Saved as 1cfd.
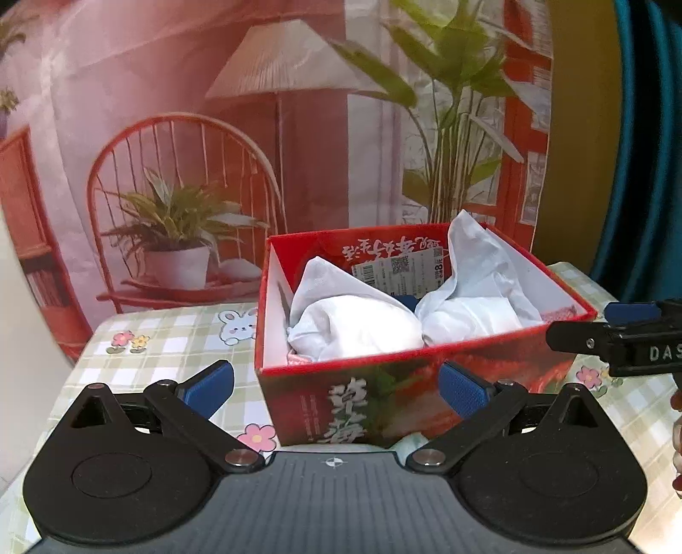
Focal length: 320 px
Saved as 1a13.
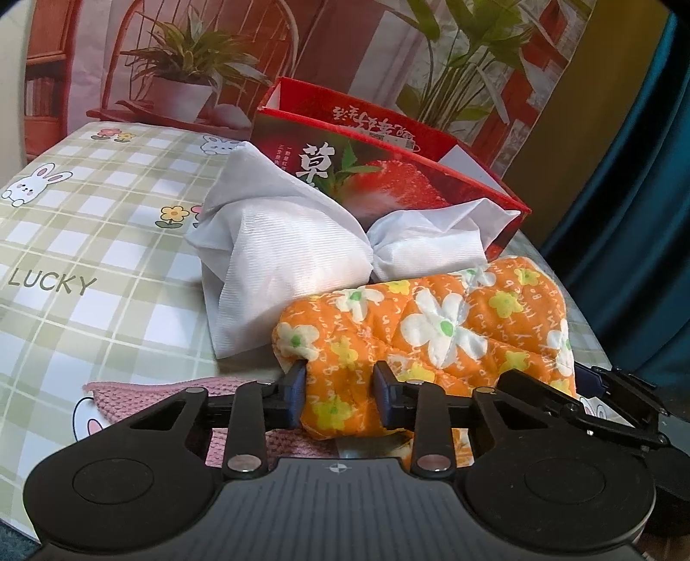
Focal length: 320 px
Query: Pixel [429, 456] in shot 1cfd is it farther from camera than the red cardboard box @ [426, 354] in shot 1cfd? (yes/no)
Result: No.
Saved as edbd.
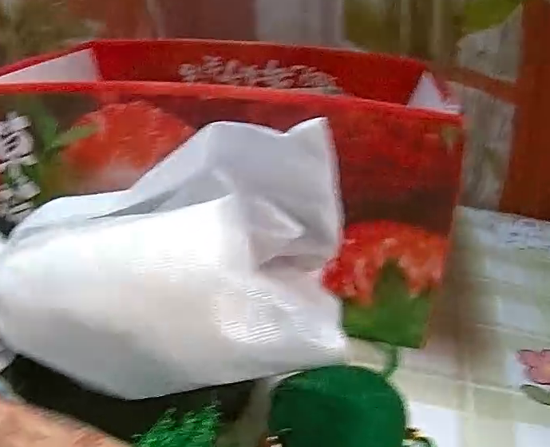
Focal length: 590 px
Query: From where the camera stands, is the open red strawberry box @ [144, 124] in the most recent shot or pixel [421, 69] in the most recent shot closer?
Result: The open red strawberry box @ [144, 124] in the most recent shot.
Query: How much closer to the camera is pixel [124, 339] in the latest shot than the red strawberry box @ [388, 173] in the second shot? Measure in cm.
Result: 4.2 cm.
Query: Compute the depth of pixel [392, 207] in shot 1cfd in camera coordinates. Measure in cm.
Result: About 52.1 cm.
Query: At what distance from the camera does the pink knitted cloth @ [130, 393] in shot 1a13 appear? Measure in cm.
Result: About 16.1 cm.
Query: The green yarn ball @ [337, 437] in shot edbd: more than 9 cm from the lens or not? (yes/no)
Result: Yes.
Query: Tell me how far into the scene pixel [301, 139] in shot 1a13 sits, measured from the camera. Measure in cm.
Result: About 24.1 cm.
